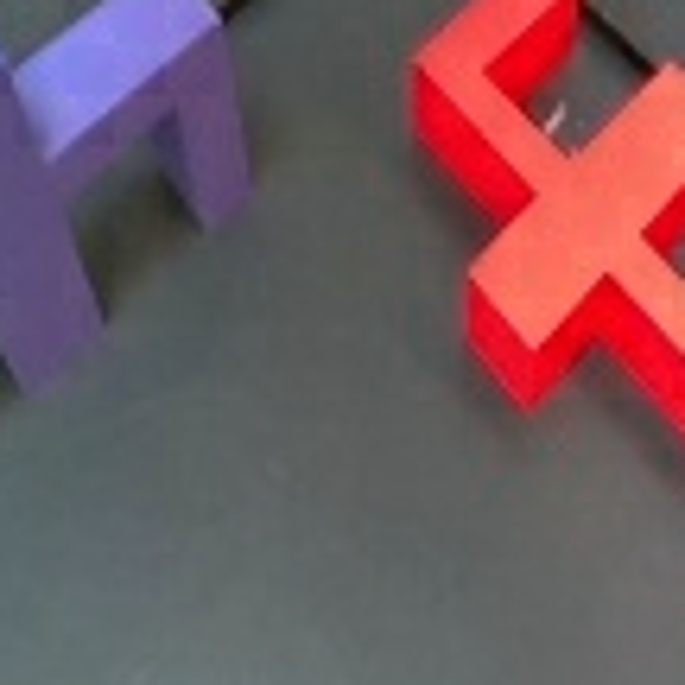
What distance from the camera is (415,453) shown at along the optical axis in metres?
0.320

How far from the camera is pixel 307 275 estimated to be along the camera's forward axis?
0.351 meters

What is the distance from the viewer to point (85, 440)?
333mm

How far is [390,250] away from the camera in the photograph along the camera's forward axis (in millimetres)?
352

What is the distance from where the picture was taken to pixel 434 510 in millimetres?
312

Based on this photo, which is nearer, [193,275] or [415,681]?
[415,681]

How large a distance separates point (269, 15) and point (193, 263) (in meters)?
0.094

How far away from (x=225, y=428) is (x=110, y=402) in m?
0.039

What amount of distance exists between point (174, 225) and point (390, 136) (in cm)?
8.3

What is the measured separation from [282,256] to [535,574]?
122 mm

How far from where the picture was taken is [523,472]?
1.031ft

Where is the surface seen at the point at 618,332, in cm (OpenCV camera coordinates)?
(9.0, -0.2, 31.9)

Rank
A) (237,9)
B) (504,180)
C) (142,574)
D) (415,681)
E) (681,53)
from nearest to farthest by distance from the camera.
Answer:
(415,681), (142,574), (504,180), (681,53), (237,9)

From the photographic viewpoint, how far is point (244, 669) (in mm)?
299

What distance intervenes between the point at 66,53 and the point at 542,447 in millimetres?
174

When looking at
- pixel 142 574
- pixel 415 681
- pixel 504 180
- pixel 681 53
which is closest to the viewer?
pixel 415 681

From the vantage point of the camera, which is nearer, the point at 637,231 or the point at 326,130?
the point at 637,231

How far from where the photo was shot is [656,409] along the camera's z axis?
1.045 feet

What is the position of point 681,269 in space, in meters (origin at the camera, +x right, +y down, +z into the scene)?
(0.118, -0.019, 0.337)

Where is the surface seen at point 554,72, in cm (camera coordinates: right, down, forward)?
(8.3, -7.9, 37.8)

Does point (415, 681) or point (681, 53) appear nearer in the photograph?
point (415, 681)

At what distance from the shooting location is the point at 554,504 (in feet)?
1.014

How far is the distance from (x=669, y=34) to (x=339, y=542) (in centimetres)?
18.9
